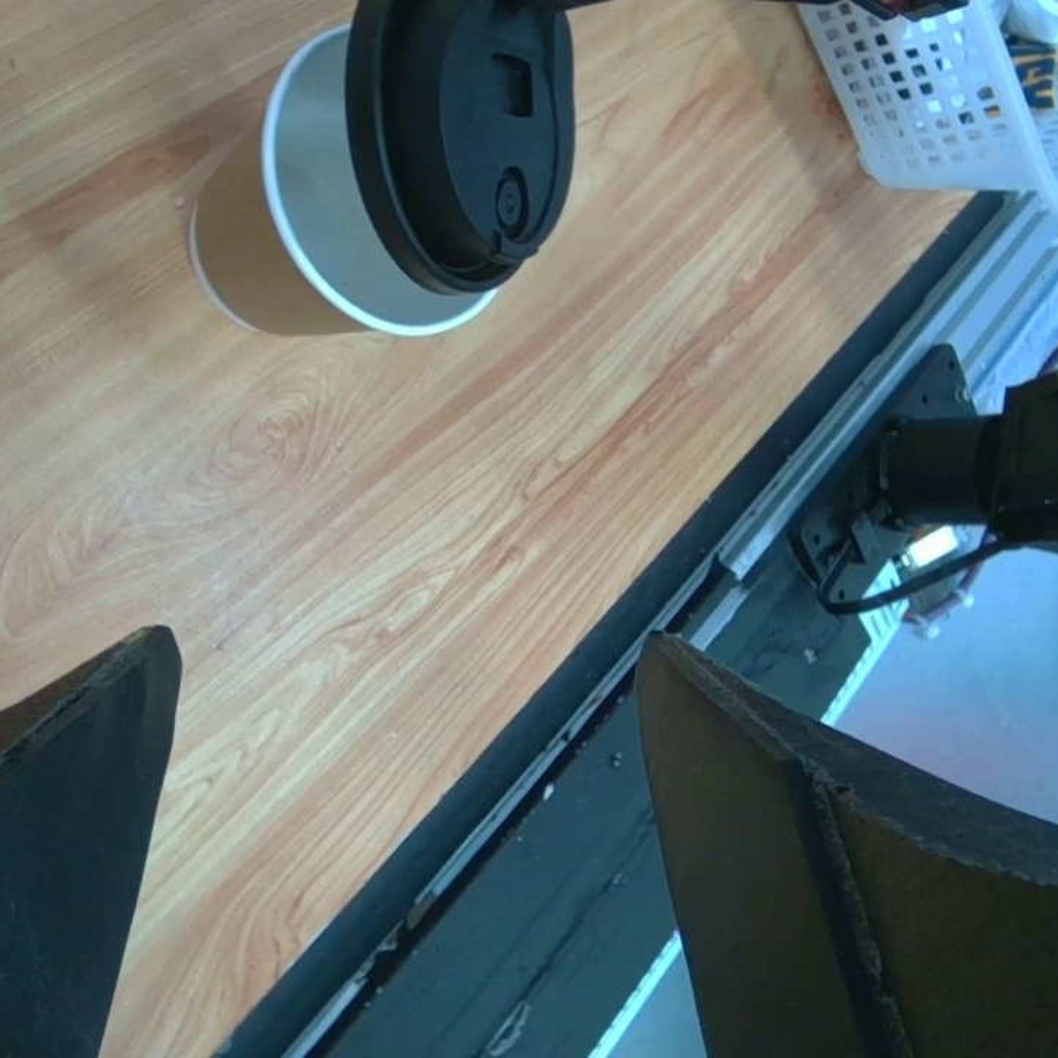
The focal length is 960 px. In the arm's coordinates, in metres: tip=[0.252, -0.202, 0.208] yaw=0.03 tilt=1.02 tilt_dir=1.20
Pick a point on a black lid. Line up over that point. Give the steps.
Black lid: at (460, 63)
Where the gripper would land: (86, 607)
Error right in the image ≈ 0.049 m
Error up in the image ≈ 0.136 m
Image right, in the arm's axes = (cos(yaw), sin(yaw)) = (cos(0.03), sin(0.03)) = (1.000, 0.030)
Image up, in the arm's axes = (-sin(yaw), cos(yaw)) = (-0.030, 1.000)
Move = error right * image right + error up * image up = 0.049 * (1.000, 0.030) + 0.136 * (-0.030, 1.000) = (0.045, 0.137) m
Goal = tip + move = (0.252, -0.202) + (0.045, 0.137) = (0.297, -0.065) m
Distance to move = sqrt(0.045^2 + 0.137^2) = 0.144 m
Lined up before the move (within 0.02 m)? 0.144 >= 0.02, so no
